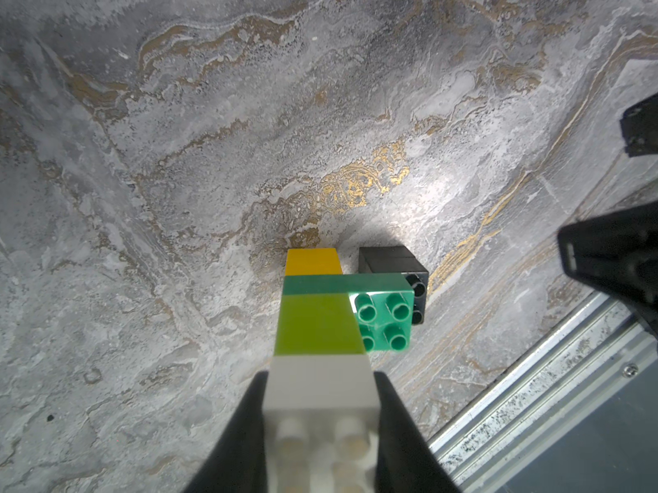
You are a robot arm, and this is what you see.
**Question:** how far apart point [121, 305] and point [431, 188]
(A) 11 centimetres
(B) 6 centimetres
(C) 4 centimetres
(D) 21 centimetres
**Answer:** D

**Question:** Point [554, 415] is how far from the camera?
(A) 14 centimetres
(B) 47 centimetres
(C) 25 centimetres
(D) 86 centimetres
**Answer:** C

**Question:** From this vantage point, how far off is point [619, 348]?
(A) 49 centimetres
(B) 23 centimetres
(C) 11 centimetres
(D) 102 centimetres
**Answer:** B

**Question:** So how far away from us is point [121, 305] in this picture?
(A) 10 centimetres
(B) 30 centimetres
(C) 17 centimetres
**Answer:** C

